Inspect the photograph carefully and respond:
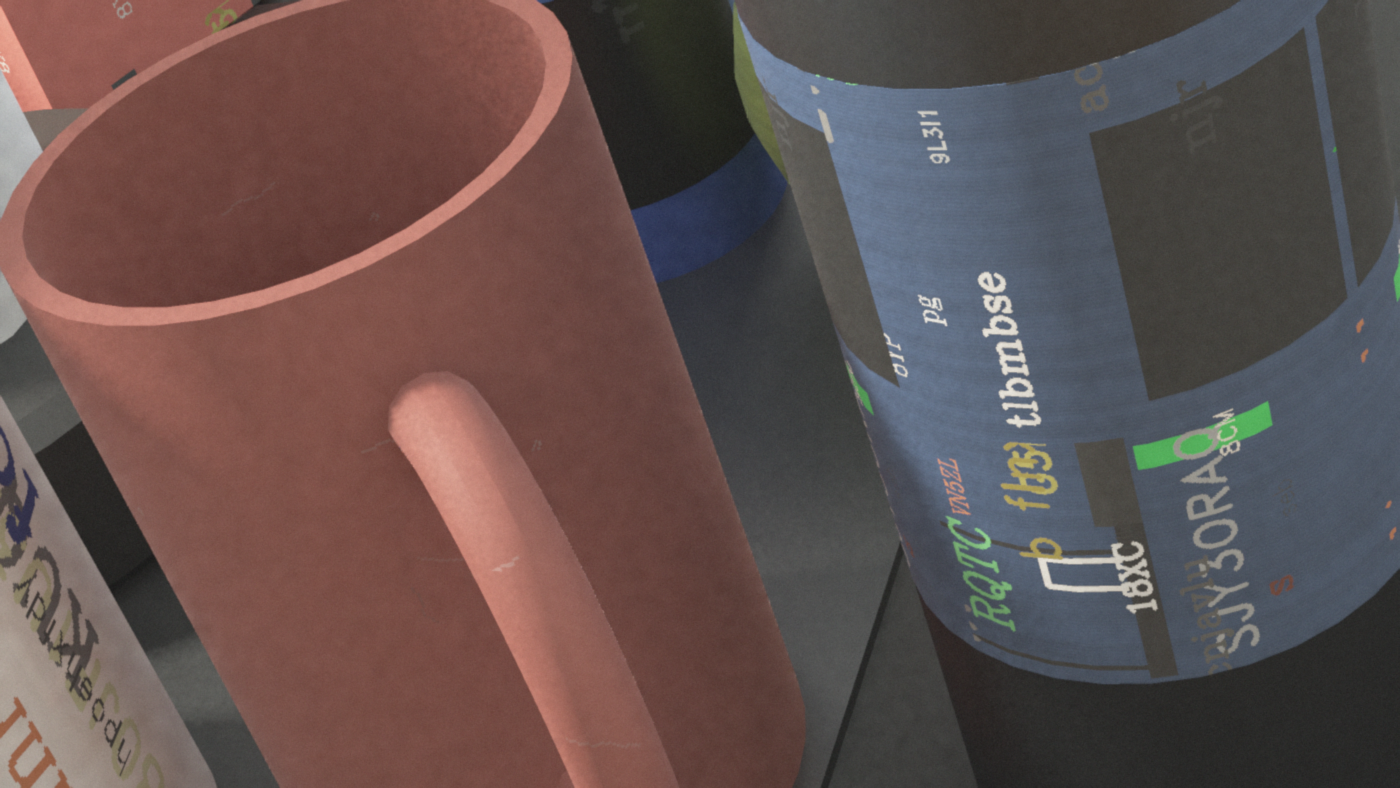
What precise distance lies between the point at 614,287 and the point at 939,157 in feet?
0.190

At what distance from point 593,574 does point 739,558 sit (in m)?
0.032

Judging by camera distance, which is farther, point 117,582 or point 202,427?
point 117,582

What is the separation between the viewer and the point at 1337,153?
24.1 centimetres

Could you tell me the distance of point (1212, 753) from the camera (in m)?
0.274

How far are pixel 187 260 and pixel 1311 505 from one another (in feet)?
0.457

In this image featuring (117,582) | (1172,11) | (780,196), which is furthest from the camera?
(780,196)

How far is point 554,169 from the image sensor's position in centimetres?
26.8

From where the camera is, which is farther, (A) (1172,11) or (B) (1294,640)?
(B) (1294,640)

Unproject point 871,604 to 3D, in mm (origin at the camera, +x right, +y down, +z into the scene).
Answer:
(23, 29, 348)

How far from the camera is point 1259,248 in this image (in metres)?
0.239

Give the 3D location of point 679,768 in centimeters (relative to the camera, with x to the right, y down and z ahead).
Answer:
(-0.2, 4.5, 30.4)

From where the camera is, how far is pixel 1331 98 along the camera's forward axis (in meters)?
0.238

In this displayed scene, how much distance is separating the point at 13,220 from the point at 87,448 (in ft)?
0.348

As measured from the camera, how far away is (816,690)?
337mm

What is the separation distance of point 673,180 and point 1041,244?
7.30 inches

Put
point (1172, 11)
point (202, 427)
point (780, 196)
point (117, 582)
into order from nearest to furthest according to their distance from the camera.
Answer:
point (1172, 11), point (202, 427), point (117, 582), point (780, 196)

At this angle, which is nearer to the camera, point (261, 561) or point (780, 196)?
point (261, 561)

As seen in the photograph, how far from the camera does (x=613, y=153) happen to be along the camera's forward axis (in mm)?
411

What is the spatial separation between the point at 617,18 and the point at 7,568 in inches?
5.81

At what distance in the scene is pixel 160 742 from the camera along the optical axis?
32.3 centimetres

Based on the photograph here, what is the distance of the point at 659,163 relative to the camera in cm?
41.3

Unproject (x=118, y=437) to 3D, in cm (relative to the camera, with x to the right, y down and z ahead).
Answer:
(-6.3, 0.5, 27.4)
